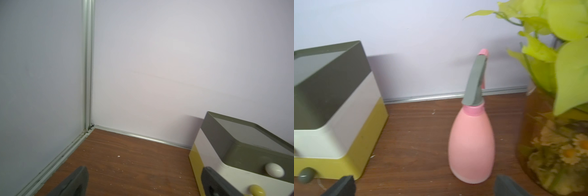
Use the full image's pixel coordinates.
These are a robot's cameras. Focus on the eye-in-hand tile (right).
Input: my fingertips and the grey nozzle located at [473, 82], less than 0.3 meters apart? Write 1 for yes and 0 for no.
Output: 1
